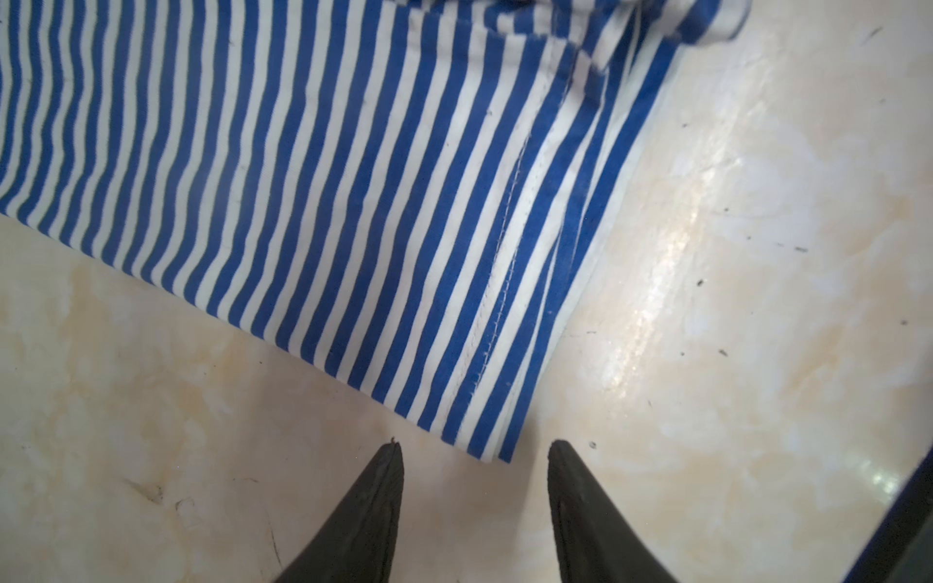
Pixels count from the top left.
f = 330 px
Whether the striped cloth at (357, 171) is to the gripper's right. Nope
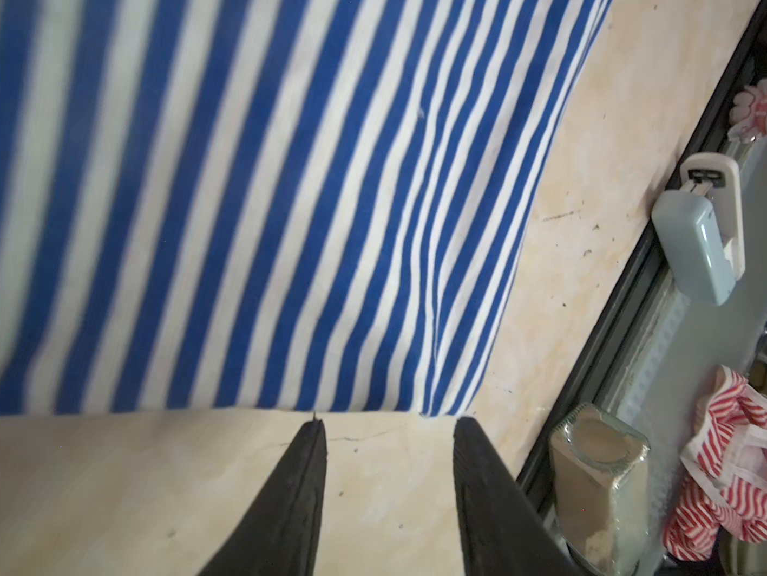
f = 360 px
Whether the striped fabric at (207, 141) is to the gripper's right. Nope
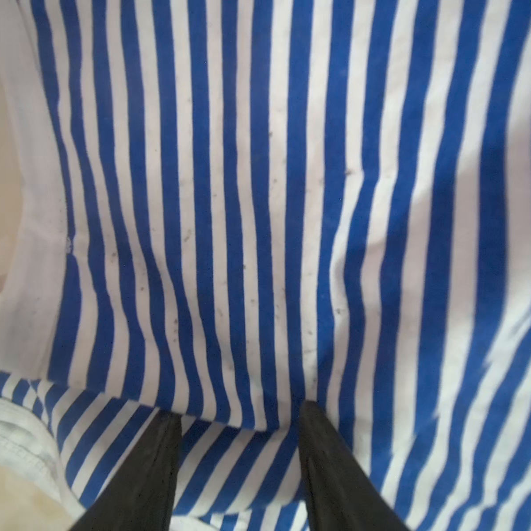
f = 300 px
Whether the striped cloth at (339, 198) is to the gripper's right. Yep
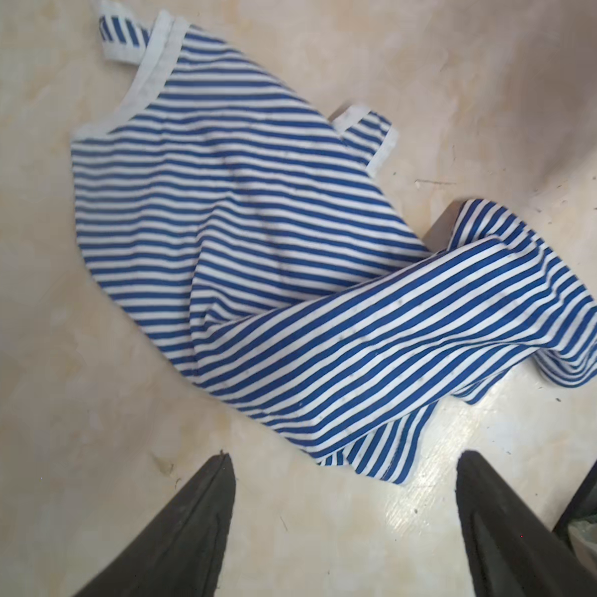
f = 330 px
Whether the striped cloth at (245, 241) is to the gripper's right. Nope
